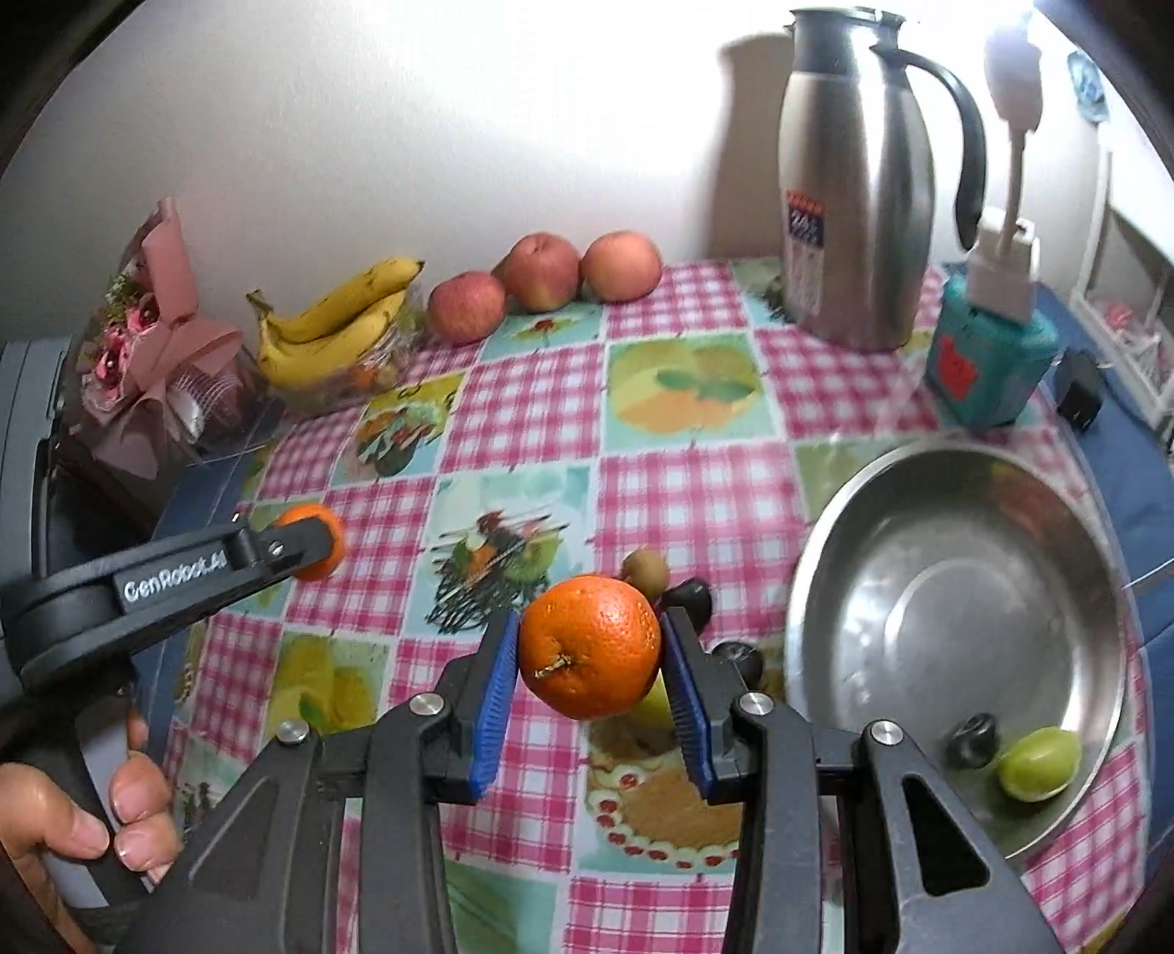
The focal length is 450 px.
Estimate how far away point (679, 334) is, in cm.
35.2
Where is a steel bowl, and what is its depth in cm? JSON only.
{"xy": [814, 580], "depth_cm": 18.9}
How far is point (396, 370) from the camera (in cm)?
41.2
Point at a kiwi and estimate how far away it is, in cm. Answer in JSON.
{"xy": [646, 571], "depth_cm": 22.4}
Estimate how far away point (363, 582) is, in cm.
29.6
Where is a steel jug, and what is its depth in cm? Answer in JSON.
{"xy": [859, 191], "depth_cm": 20.1}
